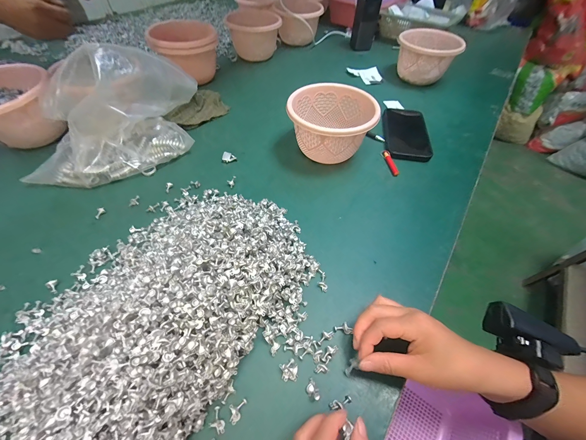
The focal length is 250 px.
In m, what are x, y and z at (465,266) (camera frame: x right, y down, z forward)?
(0.805, 0.217, 1.150)

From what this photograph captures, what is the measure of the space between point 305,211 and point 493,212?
148.7cm

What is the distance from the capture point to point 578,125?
182.8 centimetres

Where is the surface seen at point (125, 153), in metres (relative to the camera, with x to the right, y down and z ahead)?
(-0.267, -0.106, 0.392)

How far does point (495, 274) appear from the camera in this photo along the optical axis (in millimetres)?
1165

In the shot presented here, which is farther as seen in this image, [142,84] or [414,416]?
[142,84]

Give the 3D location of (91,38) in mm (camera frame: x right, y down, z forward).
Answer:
(-556, -499, 680)

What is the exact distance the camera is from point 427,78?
1.921 feet

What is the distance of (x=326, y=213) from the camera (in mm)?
371

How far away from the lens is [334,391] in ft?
0.789

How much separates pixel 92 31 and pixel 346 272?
0.950 m

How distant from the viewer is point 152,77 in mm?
382

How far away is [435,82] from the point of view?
1.945ft

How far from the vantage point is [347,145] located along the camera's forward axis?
1.270ft

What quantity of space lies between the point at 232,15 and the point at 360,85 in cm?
37.0

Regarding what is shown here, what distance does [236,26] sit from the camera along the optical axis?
603 mm

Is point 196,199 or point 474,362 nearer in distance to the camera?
point 474,362

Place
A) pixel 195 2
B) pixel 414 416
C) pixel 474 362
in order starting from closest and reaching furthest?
pixel 474 362
pixel 414 416
pixel 195 2

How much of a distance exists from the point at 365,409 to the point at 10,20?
2.972 ft

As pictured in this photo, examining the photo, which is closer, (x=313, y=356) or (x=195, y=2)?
(x=313, y=356)

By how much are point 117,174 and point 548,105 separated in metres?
2.387

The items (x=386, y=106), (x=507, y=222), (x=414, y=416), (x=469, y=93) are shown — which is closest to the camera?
(x=414, y=416)

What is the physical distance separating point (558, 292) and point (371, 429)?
1.387 m
